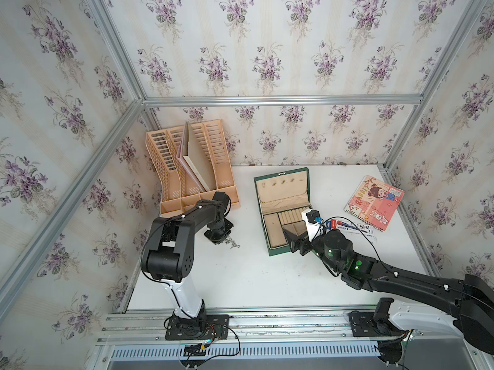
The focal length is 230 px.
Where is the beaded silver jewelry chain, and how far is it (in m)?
(229, 240), 0.951 m
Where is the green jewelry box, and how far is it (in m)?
(282, 195), 0.903 m
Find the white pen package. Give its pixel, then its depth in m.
(366, 230), 0.969 m
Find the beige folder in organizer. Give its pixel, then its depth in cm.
(190, 156), 85.9 cm
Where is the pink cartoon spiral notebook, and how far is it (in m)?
(374, 202), 1.076 m
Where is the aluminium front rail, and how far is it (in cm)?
(320, 327), 76.1 cm
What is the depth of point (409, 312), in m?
0.585
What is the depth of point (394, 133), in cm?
113.8
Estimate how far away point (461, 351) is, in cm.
72.2
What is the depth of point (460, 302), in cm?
42.9
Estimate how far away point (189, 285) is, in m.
0.582
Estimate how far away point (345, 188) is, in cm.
113.3
